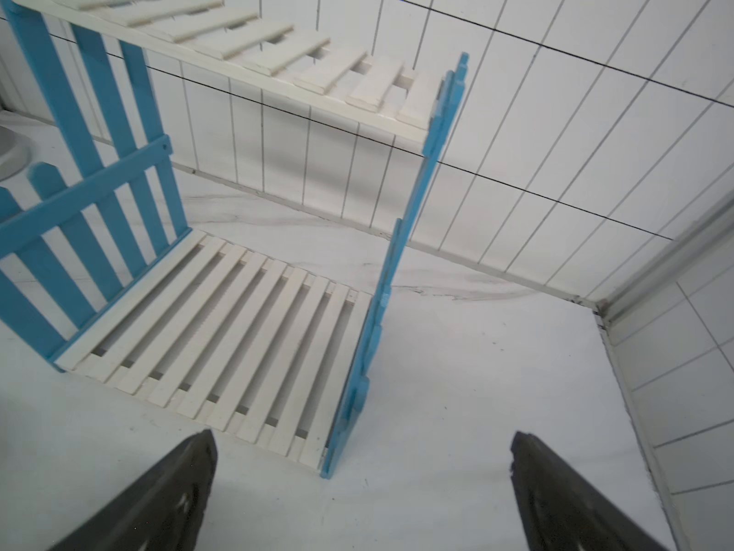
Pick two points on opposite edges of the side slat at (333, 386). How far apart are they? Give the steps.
Real size ~ 20.4 cm
Edge pixels: (308, 465), (363, 293)
Apparent size = sqrt((363 - 308)**2 + (465 - 293)**2) = 181 px
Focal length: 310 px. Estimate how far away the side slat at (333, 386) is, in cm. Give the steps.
Depth = focal length * real size / apparent size = 310 * 20.4 / 181 = 34.9 cm
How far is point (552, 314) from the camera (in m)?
0.507
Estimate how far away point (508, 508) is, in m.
0.312
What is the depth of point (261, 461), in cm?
29.6
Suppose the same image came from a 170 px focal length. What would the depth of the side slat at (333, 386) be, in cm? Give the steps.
Depth = focal length * real size / apparent size = 170 * 20.4 / 181 = 19.2 cm
